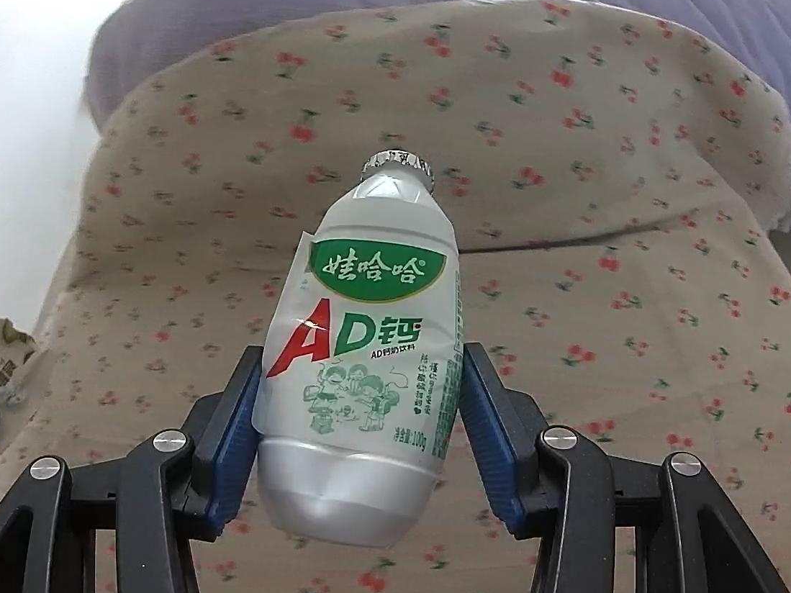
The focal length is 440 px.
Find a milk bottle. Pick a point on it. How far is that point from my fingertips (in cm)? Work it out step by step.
Where the fingertips would meet: pixel (369, 365), depth: about 12.9 cm
Milk bottle: pixel (363, 356), depth: about 10.1 cm
Forward = object depth - fingertip depth = 10.1 - 12.9 = -2.8 cm
Right of the fingertips: about -0.2 cm
Down from the fingertips: about -1.0 cm
Total distance = sqrt(forward^2 + right^2 + down^2) = sqrt((-2.8)^2 + (-0.2)^2 + (-1.0)^2) = 3.0 cm
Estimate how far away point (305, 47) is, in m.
0.228
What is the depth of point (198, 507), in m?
0.062
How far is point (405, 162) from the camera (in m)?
0.143
